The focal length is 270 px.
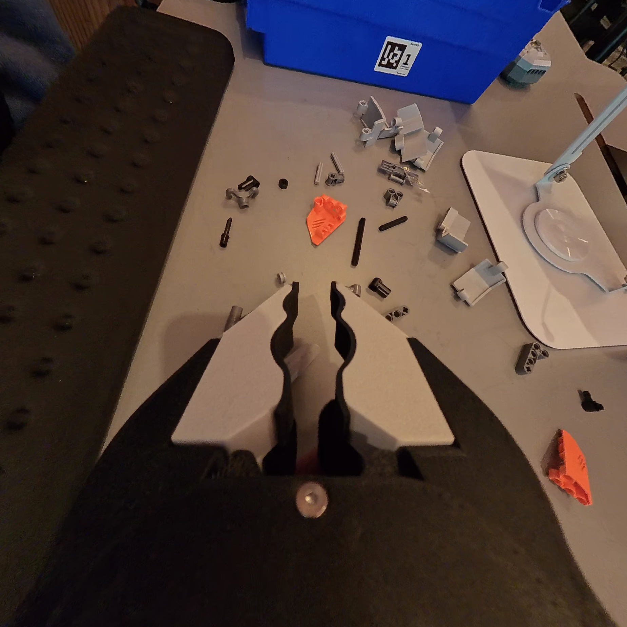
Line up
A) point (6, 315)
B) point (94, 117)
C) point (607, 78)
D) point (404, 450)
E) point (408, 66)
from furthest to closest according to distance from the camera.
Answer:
point (607, 78) > point (408, 66) > point (94, 117) > point (6, 315) > point (404, 450)

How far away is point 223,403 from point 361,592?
0.047 meters

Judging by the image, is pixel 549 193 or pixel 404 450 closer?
pixel 404 450

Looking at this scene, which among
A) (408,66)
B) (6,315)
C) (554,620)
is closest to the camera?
(554,620)

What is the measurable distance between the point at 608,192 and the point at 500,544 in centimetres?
50.1

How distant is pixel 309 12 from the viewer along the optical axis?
0.237 m

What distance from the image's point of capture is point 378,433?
66 millimetres

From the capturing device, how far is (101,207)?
15.6 cm

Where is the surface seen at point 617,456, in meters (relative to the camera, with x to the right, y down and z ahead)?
(0.230, 0.108, 0.206)

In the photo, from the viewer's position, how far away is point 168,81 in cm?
20.4

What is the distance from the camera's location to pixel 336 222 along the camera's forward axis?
0.219m

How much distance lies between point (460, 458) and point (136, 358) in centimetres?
16.1

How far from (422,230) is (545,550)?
9.25 inches

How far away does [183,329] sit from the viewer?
164mm

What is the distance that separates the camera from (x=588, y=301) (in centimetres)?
25.7

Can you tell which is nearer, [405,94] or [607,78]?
[405,94]

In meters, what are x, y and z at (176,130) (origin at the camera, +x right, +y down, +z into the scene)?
(-0.096, -0.128, 0.191)

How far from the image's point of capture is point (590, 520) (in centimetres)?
18.2

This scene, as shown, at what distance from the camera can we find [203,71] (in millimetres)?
219

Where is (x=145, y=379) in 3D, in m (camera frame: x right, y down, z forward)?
(-0.091, 0.036, 0.150)

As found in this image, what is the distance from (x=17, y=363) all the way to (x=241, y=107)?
0.818ft

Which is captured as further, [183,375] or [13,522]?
[13,522]

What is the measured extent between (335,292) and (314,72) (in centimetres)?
29.2
